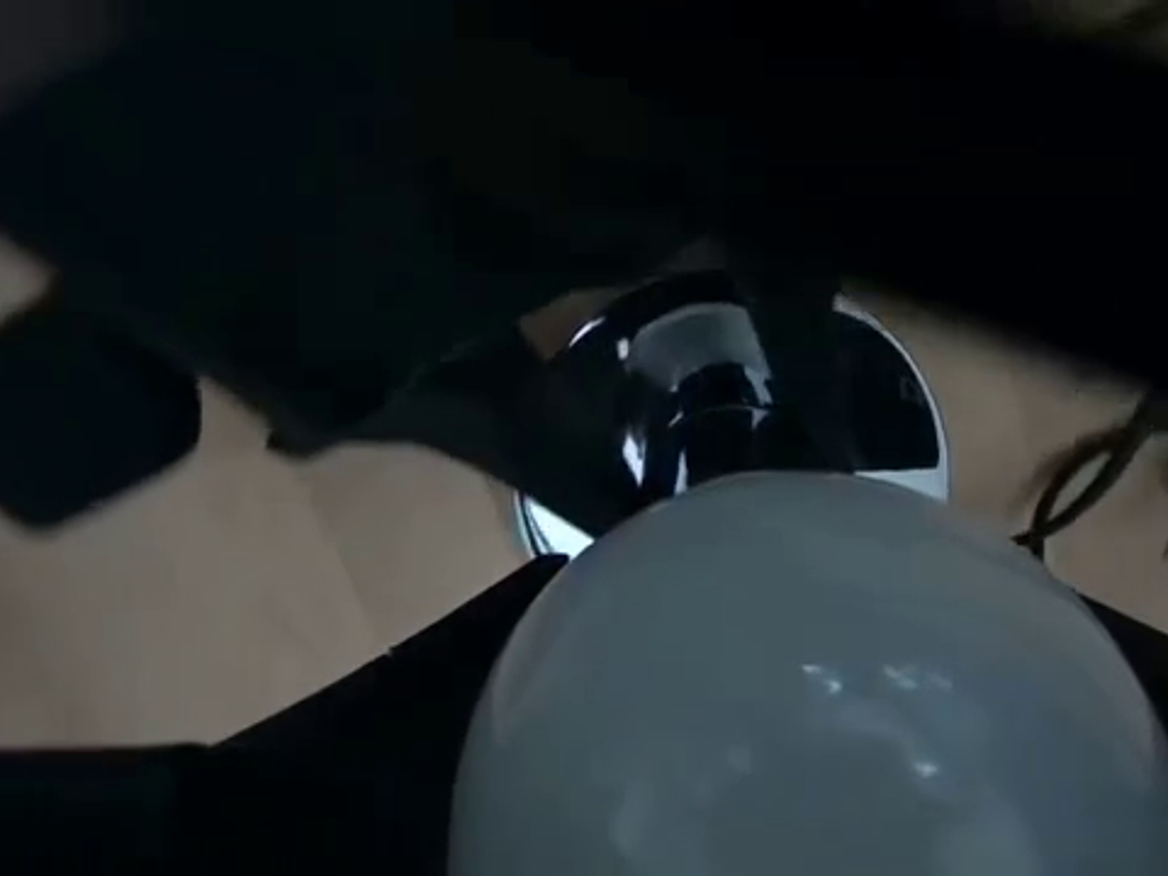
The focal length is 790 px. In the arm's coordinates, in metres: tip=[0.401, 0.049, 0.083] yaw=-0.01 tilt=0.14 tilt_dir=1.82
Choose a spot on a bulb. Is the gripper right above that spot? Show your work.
Bulb: at (821, 694)
Going straight down, the gripper lands at: (767, 576)
Error right in the image ≈ 0.001 m
Error up in the image ≈ 0.011 m, ignoring height (the point only appears below the landing spot because of the viewpoint)
Image right, in the arm's axes = (cos(yaw), sin(yaw)) = (cos(-0.01), sin(-0.01)) = (1.000, -0.010)
Image up, in the arm's axes = (-sin(yaw), cos(yaw)) = (0.010, 1.000)
Move = error right · image right + error up · image up = 0.001 · (1.000, -0.010) + 0.011 · (0.010, 1.000) = (0.001, 0.011) m
New position = tip + move = (0.401, 0.049) + (0.001, 0.011) = (0.402, 0.060) m
Length of the move = √(0.001² + 0.011²) = 0.011 m
Lined up (within 0.02 m)? 0.011 < 0.02, so yes
